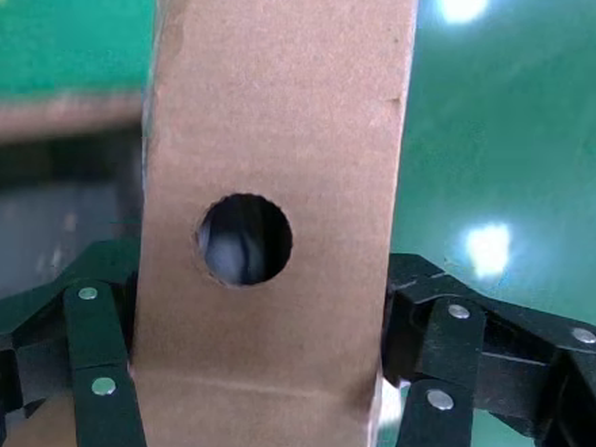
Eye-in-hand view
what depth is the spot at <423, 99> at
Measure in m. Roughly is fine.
0.69 metres
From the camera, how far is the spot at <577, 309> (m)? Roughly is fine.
0.83 metres
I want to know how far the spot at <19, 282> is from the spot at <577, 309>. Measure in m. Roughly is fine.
0.69 metres
